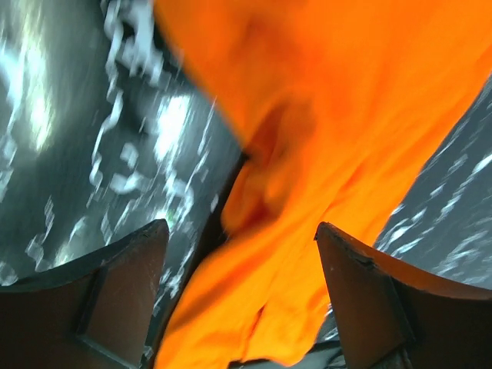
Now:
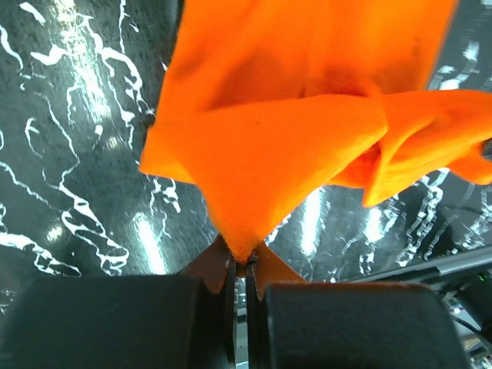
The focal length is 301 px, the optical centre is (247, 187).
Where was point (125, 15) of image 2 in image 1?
[199, 170]
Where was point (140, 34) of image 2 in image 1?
[204, 183]
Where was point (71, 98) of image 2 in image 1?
[126, 215]
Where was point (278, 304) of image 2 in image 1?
on the gripper
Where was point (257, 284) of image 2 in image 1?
on the gripper
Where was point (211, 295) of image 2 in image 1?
on the gripper
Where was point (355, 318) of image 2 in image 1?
on the gripper
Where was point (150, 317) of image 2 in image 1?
on the gripper
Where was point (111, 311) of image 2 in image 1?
on the gripper
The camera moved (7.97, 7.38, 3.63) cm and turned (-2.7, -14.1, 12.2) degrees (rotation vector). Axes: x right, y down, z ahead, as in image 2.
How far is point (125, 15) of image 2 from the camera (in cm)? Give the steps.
In image 1: (199, 170)
Lens distortion: small
Corrected for the turn = (199, 170) rotated by (2.7, 14.1, -12.2) degrees = (269, 159)
Parallax in x = 269 - 125 = 144 px
Pixels from centre = 269 - 247 = 22 px
Depth = (focal length * move right - pixels from centre * move ahead) / parallax = (301 * 7.97 - 22 * 3.63) / 144 = (2398.97 - 79.86) / 144 = 2319.11 / 144 = 16.1 cm
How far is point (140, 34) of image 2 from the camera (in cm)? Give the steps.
In image 1: (204, 183)
Lens distortion: small
Corrected for the turn = (204, 183) rotated by (2.7, 14.1, -12.2) degrees = (277, 170)
Parallax in x = 277 - 140 = 137 px
Pixels from centre = 277 - 247 = 30 px
Depth = (focal length * move right - pixels from centre * move ahead) / parallax = (301 * 7.97 - 30 * 3.63) / 137 = (2398.97 - 108.9) / 137 = 2290.07 / 137 = 16.7 cm
